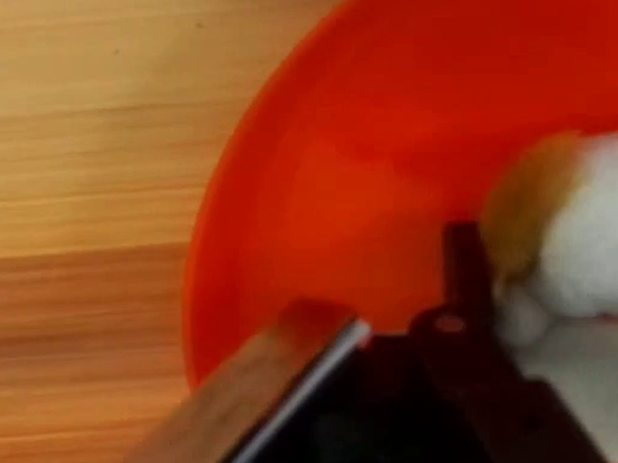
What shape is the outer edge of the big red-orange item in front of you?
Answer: Curved, like part of a circle
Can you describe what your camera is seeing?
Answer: I see a blurry close-up of a red-orange plate-like item on a striped wooden surface, with a fuzzy white and golden-brown object at the right and parts of my gripper at the bottom.
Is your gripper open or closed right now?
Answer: Hard to tell from this view
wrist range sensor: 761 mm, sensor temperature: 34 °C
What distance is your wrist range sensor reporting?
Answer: 761 mm
what's the gap in depth from the spot at [608, 221] to the surface at [564, 128]
Use inches. Reply in plain English.
Answer: I'd say 1.3 inches.
Range to the surface at [273, 292] (inches)? Reply in plain English.
Answer: It's roughly 7.8 inches from the lens.
